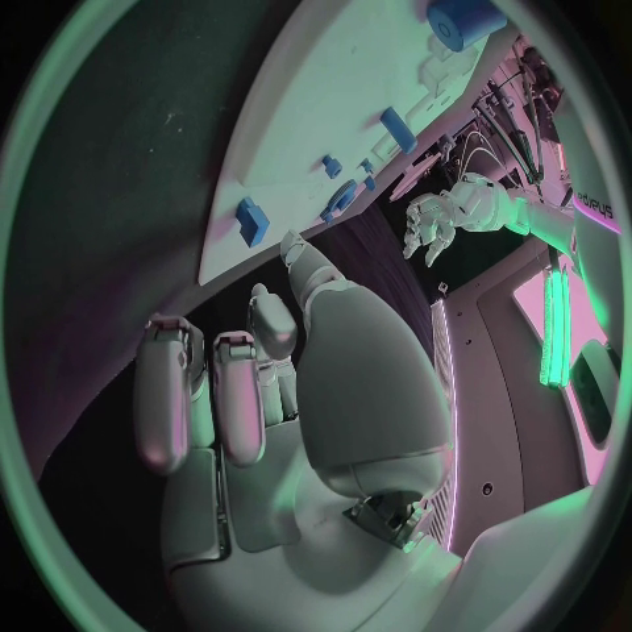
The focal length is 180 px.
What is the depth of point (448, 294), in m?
2.501
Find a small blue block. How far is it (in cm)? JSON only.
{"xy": [252, 217], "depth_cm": 11.9}
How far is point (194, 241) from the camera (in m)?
0.121
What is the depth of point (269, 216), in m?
0.178
